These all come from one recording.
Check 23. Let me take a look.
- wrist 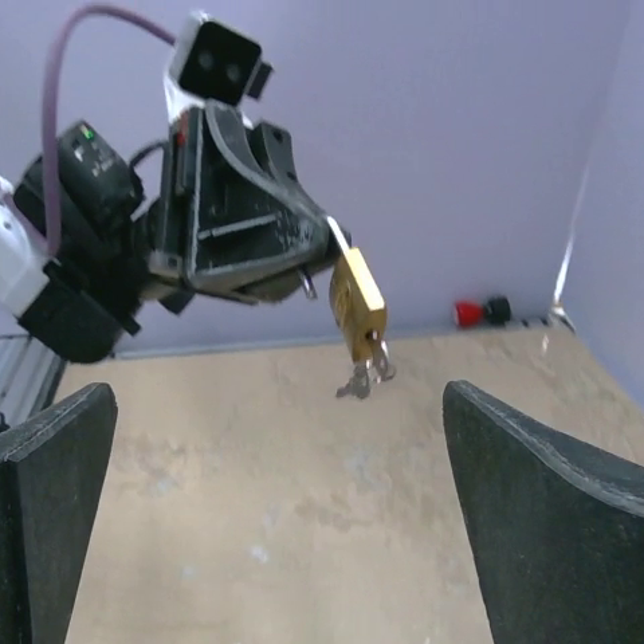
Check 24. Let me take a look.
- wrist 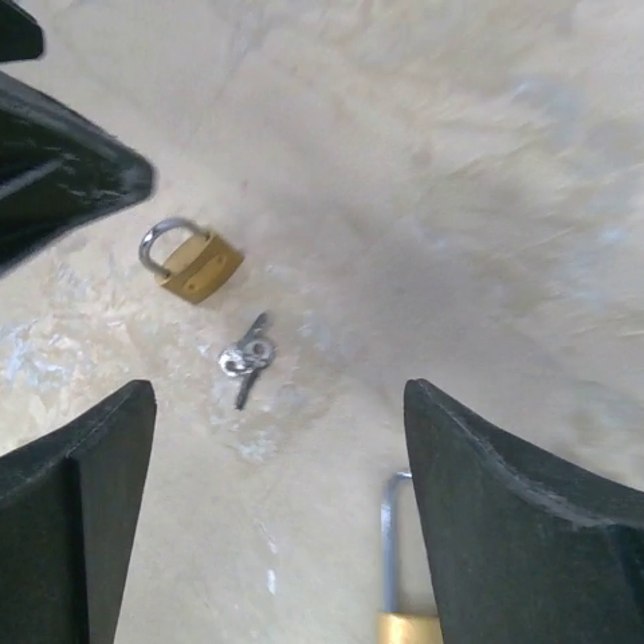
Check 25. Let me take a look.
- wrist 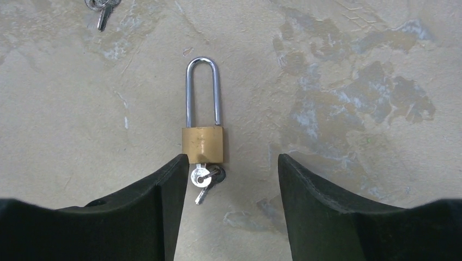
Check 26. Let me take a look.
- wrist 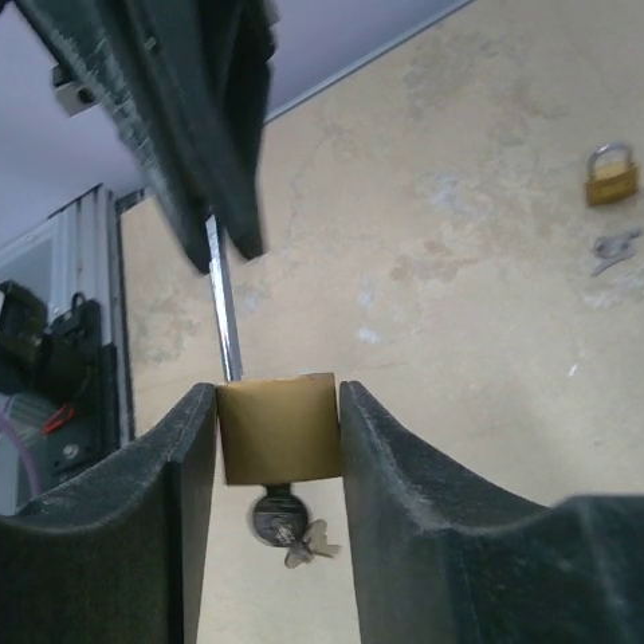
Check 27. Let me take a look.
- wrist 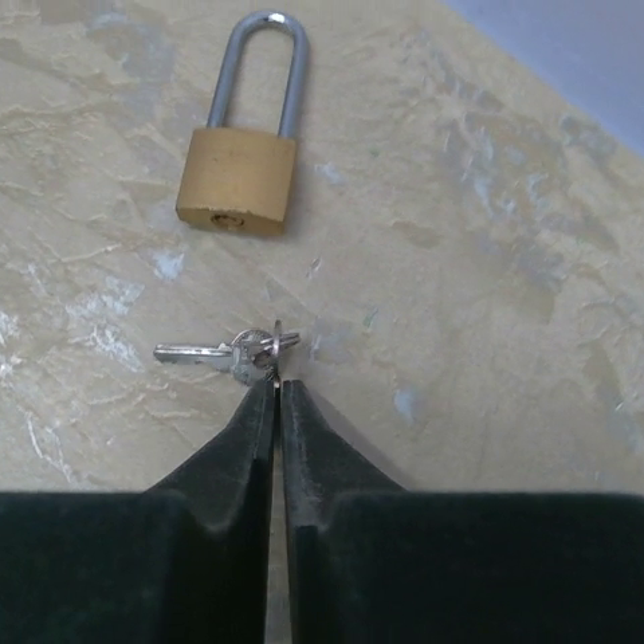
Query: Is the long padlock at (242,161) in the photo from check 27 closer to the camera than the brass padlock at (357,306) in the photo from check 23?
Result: Yes
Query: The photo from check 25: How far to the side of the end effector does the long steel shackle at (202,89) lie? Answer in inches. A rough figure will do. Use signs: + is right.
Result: -1
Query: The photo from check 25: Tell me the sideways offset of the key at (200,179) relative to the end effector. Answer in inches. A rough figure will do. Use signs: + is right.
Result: -1
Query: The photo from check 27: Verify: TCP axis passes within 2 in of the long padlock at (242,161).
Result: Yes
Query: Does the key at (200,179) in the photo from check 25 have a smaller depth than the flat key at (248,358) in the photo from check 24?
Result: Yes
